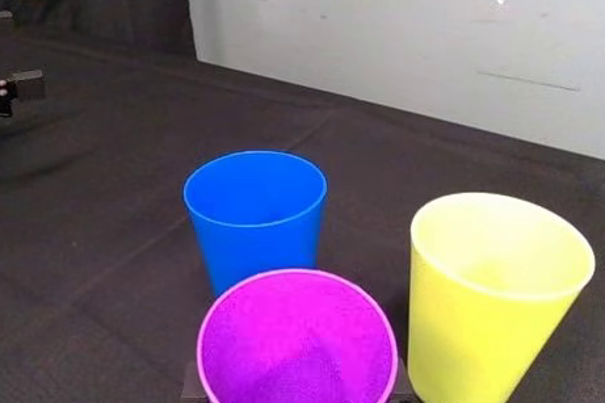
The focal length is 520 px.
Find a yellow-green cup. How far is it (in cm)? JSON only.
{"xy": [500, 264], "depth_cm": 22.3}
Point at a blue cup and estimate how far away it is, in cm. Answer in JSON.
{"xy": [255, 201], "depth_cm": 26.8}
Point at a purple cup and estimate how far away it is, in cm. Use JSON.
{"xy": [297, 348], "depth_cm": 18.6}
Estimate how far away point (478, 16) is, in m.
0.644
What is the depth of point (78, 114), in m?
0.510
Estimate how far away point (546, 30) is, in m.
0.601
